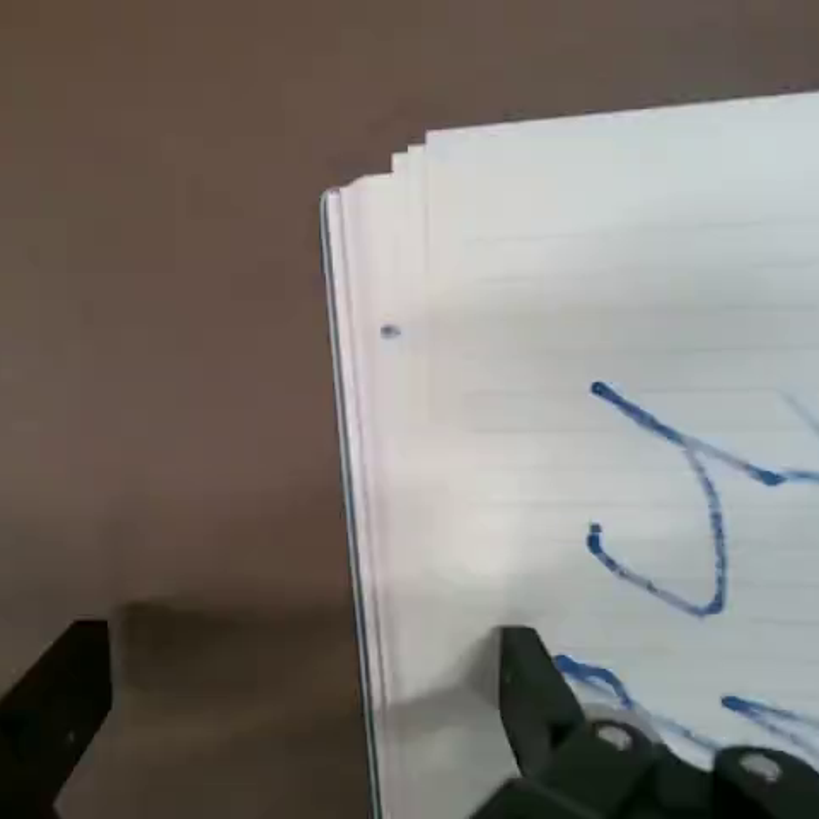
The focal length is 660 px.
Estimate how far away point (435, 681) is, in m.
0.145
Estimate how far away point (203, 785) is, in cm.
15.5
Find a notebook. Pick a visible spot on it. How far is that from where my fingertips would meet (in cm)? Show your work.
Where the fingertips would meet: at (307, 633), depth ≈ 15.6 cm
Notebook: at (609, 319), depth ≈ 13.6 cm
Ahead = object depth - fingertip depth = 13.6 - 15.6 = -2.0 cm
Right of the fingertips ≈ 6.3 cm
Down from the fingertips ≈ -7.1 cm
Straight-line distance = √(ahead² + right² + down²) = √((-2.0)² + 6.3² + (-7.1)²) = 9.7 cm
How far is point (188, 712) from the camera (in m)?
0.154
